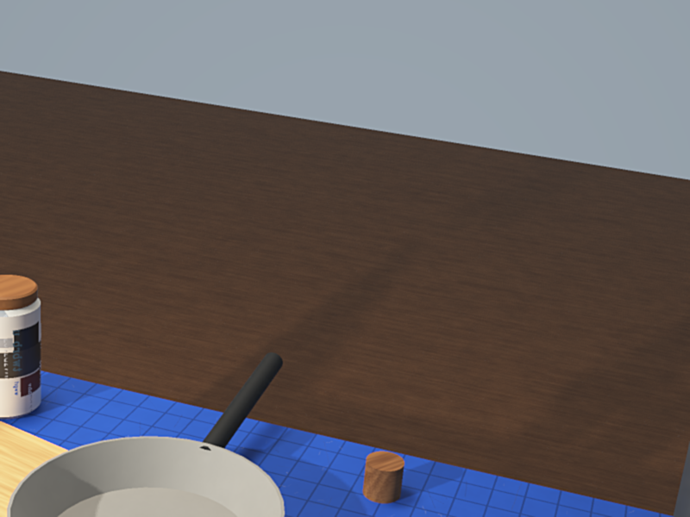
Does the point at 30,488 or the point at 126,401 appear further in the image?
the point at 126,401

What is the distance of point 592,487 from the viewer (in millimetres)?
2523

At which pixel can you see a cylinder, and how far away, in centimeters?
[383, 476], 109.2 centimeters

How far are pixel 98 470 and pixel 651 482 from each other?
70.75 inches

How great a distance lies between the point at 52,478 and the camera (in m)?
1.033

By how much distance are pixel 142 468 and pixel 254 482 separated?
11.7 centimetres

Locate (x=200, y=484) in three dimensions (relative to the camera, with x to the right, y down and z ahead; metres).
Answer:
(-0.140, 0.219, 1.082)

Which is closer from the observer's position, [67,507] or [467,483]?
[67,507]

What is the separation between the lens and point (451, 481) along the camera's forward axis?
1.153 m

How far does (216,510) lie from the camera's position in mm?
1057

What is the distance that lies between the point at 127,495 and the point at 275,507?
6.17 inches

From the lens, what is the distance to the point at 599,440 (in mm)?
2733

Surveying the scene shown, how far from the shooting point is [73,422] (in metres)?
1.197

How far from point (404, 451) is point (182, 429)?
1.456 m

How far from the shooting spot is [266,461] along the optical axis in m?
1.157

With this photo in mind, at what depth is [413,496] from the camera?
1.119 metres

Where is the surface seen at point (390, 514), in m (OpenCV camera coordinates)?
(0.044, 0.249, 1.084)

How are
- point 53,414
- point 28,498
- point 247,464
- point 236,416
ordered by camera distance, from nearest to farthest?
point 28,498 < point 247,464 < point 236,416 < point 53,414
